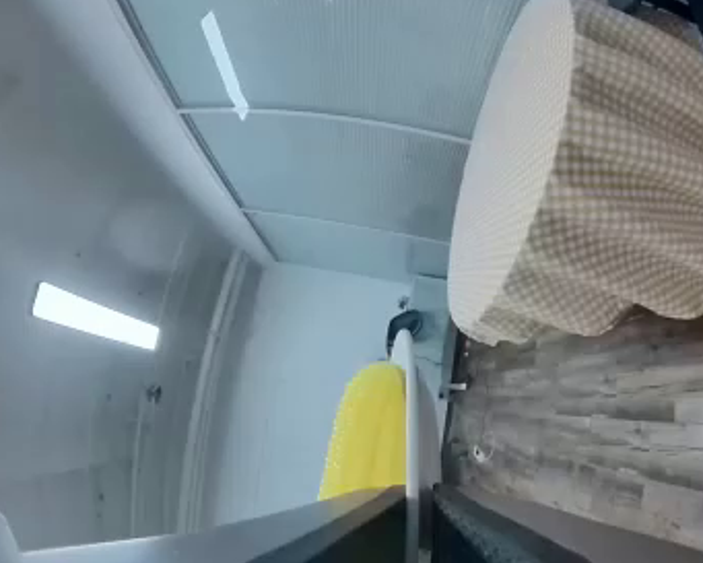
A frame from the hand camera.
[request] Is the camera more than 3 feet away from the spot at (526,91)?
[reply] No.
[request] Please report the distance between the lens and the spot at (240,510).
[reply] 9.9 feet.
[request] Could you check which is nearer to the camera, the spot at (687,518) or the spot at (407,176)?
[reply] The spot at (687,518).
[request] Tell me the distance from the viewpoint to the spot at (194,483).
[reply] 9.2 feet.
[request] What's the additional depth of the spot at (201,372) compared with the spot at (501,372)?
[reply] 3.3 feet.
